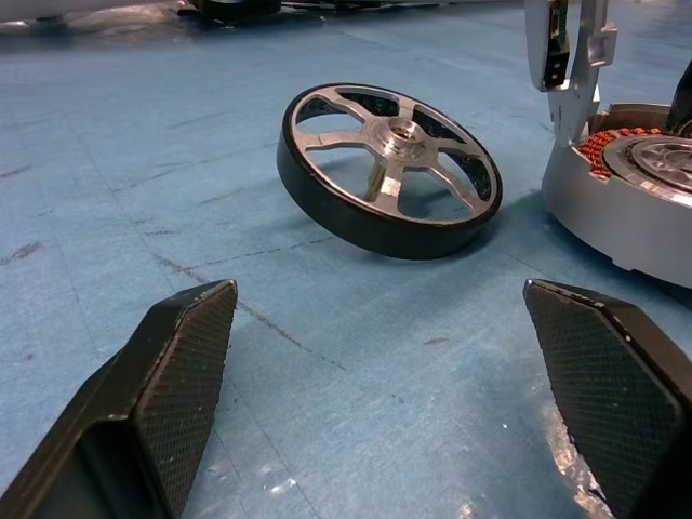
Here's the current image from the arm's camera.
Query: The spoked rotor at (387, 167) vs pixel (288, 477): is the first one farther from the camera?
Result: yes
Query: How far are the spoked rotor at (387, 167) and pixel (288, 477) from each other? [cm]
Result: about 9.9 cm
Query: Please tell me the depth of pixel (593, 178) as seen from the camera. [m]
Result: about 0.138 m
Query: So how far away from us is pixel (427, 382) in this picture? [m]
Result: about 0.108 m
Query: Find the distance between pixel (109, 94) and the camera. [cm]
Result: about 26.6 cm
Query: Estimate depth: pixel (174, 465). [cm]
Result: about 6.9 cm
